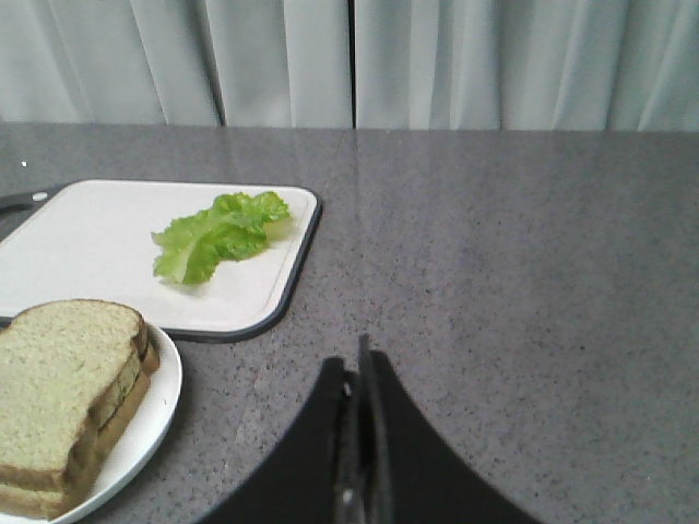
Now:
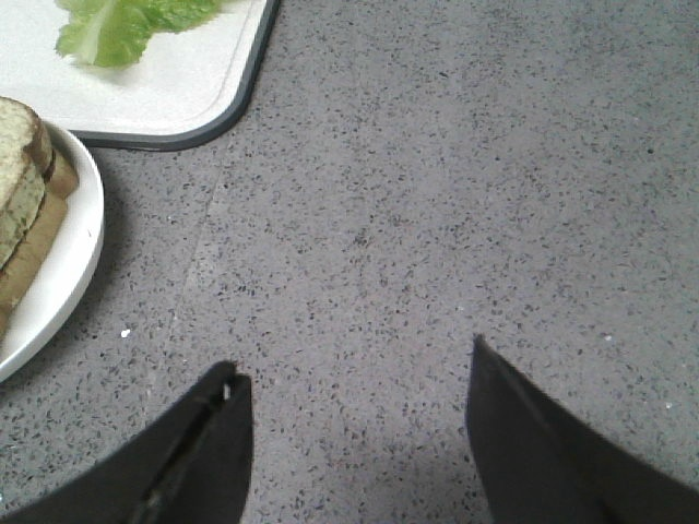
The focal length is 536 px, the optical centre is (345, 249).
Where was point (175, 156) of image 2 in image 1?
[231, 346]
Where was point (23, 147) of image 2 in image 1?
[132, 338]
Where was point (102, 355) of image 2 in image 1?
[169, 493]
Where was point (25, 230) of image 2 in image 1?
[124, 396]
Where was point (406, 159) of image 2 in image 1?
[402, 350]
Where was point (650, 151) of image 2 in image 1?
[582, 347]
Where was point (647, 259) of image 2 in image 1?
[584, 426]
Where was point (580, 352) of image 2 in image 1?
[536, 494]
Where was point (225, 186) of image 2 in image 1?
[267, 368]
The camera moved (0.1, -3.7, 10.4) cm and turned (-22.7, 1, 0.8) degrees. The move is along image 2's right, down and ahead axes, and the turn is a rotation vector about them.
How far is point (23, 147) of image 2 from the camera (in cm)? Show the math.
Same point in image 1: (132, 338)
Lens distortion: small
Without the rotation = (132, 338) rotated by (22.7, -1, -0.8) degrees = (118, 126)
Shift in x = 118 − 23 = 95 px
Pixels from centre = 118 − 345 = -227 px
Depth = (focal length × move right − pixels from centre × move ahead) / shift = (536 × 0.1 − (-227) × 10.4) / 95 = (53.6 − (-2360.8)) / 95 = 2414.4 / 95 = 25.4 cm
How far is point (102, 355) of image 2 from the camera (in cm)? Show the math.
Same point in image 1: (169, 493)
Lens distortion: small
Without the rotation = (169, 493) rotated by (22.7, -1, -0.8) degrees = (177, 268)
Shift in y = 268 − 355 = -87 px
Pixels from centre = 268 − 249 = 19 px
Depth = (focal length × move down − pixels from centre × move ahead) / shift = (536 × (-3.7) − 19 × 10.4) / (-87) = (-1983.2 − 197.6) / (-87) = -2180.8 / (-87) = 25.1 cm
